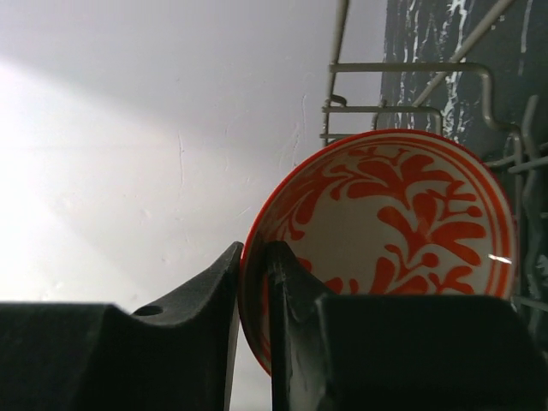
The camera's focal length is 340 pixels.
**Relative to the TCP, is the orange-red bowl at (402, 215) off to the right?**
Yes

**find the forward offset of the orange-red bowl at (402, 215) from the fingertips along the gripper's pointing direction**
0.016 m

